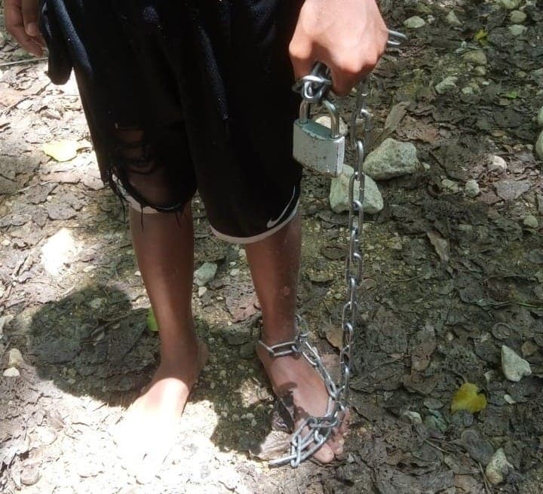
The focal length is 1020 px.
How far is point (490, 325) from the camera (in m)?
1.646
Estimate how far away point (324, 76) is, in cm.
112.9
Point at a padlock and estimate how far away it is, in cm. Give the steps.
Pixel: (319, 142)
Endpoints: (308, 102), (328, 176)
Apparent span = sqrt((328 - 308)**2 + (176 - 102)**2) = 77 px
Physical span ~ 8.6 cm
Depth = focal length * physical span / apparent span = 1020 * 8.6 / 77 = 113.9 cm
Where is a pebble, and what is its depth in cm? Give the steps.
Pixel: (391, 160)
Endpoints: (363, 167), (415, 154)
Apparent span = sqrt((415 - 363)**2 + (167 - 154)**2) = 54 px
Physical span ~ 10.0 cm
Depth = focal length * physical span / apparent span = 1020 * 10.0 / 54 = 188.9 cm
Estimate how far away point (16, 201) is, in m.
1.949
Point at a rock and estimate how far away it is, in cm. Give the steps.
Pixel: (343, 193)
Endpoints: (330, 186), (382, 200)
Apparent span = sqrt((382 - 330)**2 + (200 - 186)**2) = 54 px
Physical span ~ 9.8 cm
Depth = focal length * physical span / apparent span = 1020 * 9.8 / 54 = 185.1 cm
